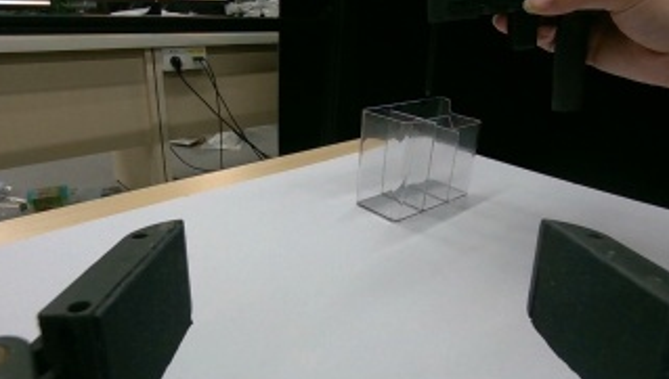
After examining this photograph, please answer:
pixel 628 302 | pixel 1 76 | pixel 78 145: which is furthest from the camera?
pixel 78 145

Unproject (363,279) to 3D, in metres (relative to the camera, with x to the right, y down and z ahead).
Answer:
(0.023, 0.072, 0.359)

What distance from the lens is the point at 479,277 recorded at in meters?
0.371

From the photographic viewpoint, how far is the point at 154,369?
8.0 centimetres

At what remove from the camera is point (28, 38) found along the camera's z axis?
1.233m

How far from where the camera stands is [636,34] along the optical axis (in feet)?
1.089

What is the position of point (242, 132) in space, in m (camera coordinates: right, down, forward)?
(-0.368, -0.223, 1.822)

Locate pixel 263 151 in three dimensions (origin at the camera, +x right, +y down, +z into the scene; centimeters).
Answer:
(-29.7, -15.4, 190.1)

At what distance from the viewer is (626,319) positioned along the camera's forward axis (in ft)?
0.241

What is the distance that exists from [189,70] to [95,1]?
0.440 m

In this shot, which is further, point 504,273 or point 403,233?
point 403,233

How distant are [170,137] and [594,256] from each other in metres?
1.737

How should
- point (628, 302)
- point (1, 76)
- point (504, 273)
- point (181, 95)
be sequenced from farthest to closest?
1. point (181, 95)
2. point (1, 76)
3. point (504, 273)
4. point (628, 302)

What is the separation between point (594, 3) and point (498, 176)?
276 millimetres

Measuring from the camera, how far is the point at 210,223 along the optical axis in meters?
0.436

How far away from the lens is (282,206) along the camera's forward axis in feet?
1.551

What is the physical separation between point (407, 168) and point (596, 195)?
0.832 ft

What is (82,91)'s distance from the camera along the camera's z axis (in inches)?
57.23

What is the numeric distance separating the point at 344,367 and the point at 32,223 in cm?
37.7

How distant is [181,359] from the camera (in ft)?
0.905

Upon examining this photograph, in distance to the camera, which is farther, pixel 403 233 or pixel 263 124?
pixel 263 124

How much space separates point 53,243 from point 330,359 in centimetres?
27.5
